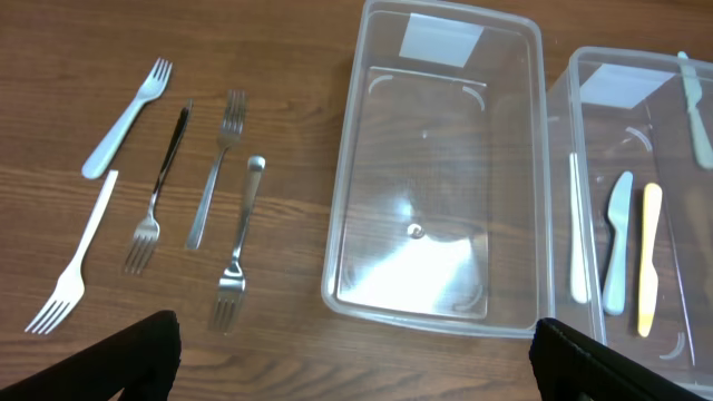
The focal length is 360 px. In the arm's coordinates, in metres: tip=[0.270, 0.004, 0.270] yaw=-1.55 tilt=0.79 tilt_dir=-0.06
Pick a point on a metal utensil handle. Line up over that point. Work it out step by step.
Metal utensil handle: at (256, 163)
Going straight down, the gripper lands at: (331, 327)
Gap right in the image ≈ -0.089 m
Gap up in the image ≈ 0.172 m
Image right, in the arm's axes = (cos(yaw), sin(yaw)) = (cos(-1.55), sin(-1.55)) = (0.021, -1.000)
Image up, in the arm's axes = (-sin(yaw), cos(yaw)) = (1.000, 0.021)
Move = gap right * image right + gap up * image up = -0.089 * (0.021, -1.000) + 0.172 * (1.000, 0.021) = (0.170, 0.093) m
Target = tip + move = (0.270, 0.004) + (0.170, 0.093) = (0.440, 0.097) m
Distance to move = sqrt(0.170^2 + 0.093^2) = 0.194 m
Already lined up (within 0.02 m)? 0.194 >= 0.02, so no
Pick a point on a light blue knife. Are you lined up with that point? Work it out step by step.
Light blue knife: at (619, 202)
Going straight down, the gripper lands at: (331, 327)
Gap right in the image ≈ 0.327 m
Gap up in the image ≈ 0.139 m
Image right, in the arm's axes = (cos(yaw), sin(yaw)) = (cos(-1.55), sin(-1.55)) = (0.021, -1.000)
Image up, in the arm's axes = (-sin(yaw), cos(yaw)) = (1.000, 0.021)
Move = gap right * image right + gap up * image up = 0.327 * (0.021, -1.000) + 0.139 * (1.000, 0.021) = (0.146, -0.324) m
Target = tip + move = (0.270, 0.004) + (0.146, -0.324) = (0.416, -0.320) m
Distance to move = sqrt(0.146^2 + (-0.324)^2) = 0.355 m
Lined up (within 0.02 m)? 0.355 >= 0.02, so no
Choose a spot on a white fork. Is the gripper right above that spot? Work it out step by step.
White fork: at (152, 88)
Going straight down, the gripper lands at: (331, 327)
Gap right in the image ≈ -0.219 m
Gap up in the image ≈ 0.260 m
Image right, in the arm's axes = (cos(yaw), sin(yaw)) = (cos(-1.55), sin(-1.55)) = (0.021, -1.000)
Image up, in the arm's axes = (-sin(yaw), cos(yaw)) = (1.000, 0.021)
Move = gap right * image right + gap up * image up = -0.219 * (0.021, -1.000) + 0.260 * (1.000, 0.021) = (0.255, 0.224) m
Target = tip + move = (0.270, 0.004) + (0.255, 0.224) = (0.525, 0.228) m
Distance to move = sqrt(0.255^2 + 0.224^2) = 0.339 m
Lined up (within 0.02 m)? 0.339 >= 0.02, so no
